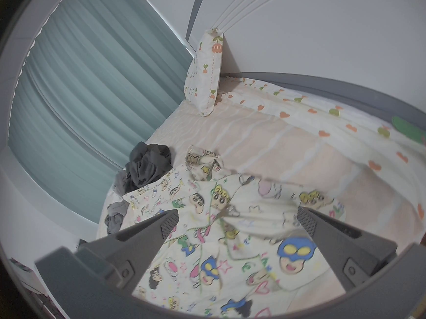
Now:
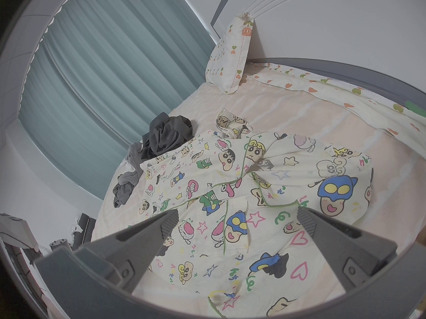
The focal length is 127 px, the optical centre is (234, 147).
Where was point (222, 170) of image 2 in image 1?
[194, 213]
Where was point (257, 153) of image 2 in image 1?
[222, 201]
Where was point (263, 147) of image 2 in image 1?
[228, 195]
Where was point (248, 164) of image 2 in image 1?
[215, 212]
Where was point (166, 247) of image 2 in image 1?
[157, 281]
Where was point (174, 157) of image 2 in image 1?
[155, 190]
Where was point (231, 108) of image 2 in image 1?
[204, 136]
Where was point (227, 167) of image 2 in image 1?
[199, 210]
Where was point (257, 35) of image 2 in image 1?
[228, 49]
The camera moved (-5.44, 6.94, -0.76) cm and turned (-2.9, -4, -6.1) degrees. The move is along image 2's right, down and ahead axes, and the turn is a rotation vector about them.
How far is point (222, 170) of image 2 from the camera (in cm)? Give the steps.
Match in image 1: (194, 213)
Lens distortion: too large to triangulate
Estimated depth ≈ 26.8 cm
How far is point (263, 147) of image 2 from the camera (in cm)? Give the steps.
Match in image 1: (228, 195)
Lens distortion: small
With the camera's turn undone = (228, 195) rotated by (2.9, 4, 6.1) degrees = (232, 187)
Disparity in y = 187 − 147 = 40 px
Pixels from centre = 187 − 147 = 40 px
Depth = (focal length × move down − pixels from centre × move ahead) ÷ disparity = (127 × 6.94 − 40 × (-0.76)) ÷ 40 = (881.38 − (-30.4)) ÷ 40 = 911.78 ÷ 40 = 22.8 cm
